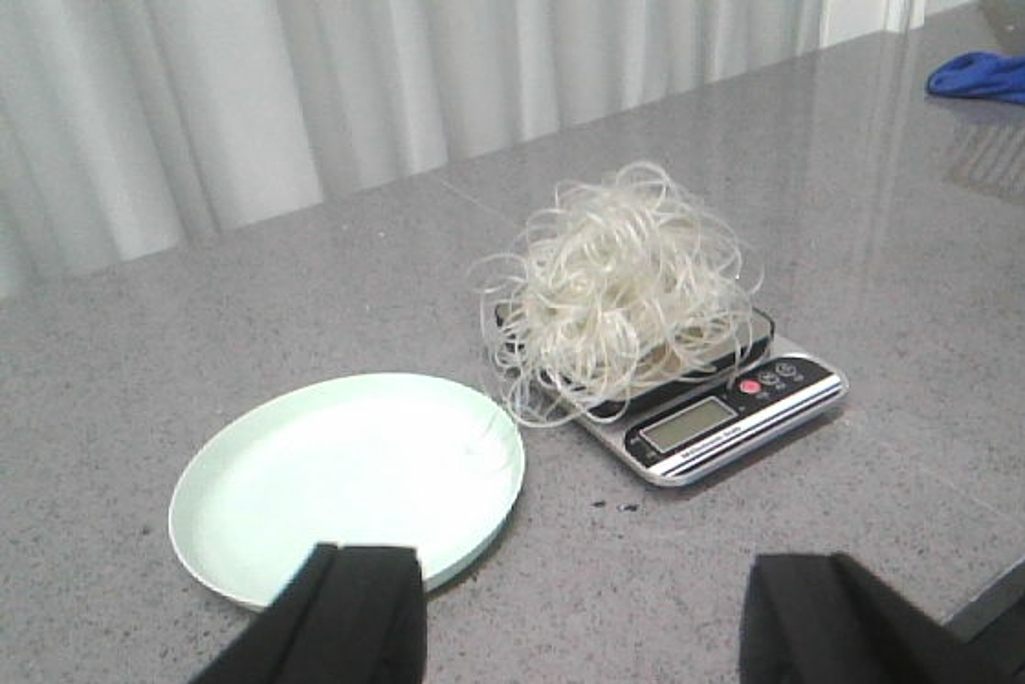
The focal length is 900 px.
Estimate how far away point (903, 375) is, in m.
0.563
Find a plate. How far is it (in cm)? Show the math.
Position in the image: (406, 459)
Endpoints: (170, 508), (523, 466)
Size in the image = sqrt((523 - 170)**2 + (508 - 466)**2) = 355 px
Actual size ~ 18.2 cm
Distance from the camera = focal length * actual size / size in the image = 900 * 18.2 / 355 = 46.1 cm
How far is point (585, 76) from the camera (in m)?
0.957
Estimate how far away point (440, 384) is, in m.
0.540
